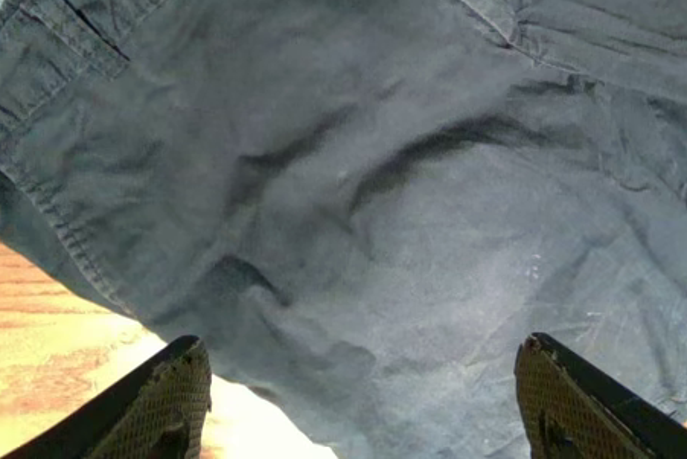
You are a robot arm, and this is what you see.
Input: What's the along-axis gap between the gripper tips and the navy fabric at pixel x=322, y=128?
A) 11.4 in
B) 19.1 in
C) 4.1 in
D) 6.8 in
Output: D)
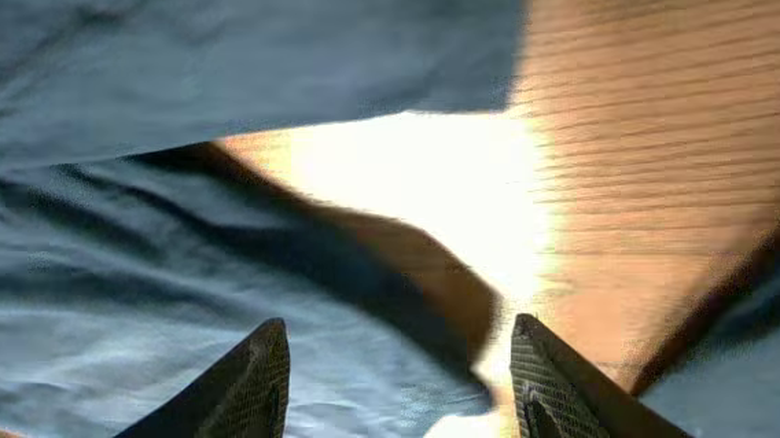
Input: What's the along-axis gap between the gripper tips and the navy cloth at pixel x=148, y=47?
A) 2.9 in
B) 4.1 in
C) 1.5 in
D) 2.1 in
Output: B)
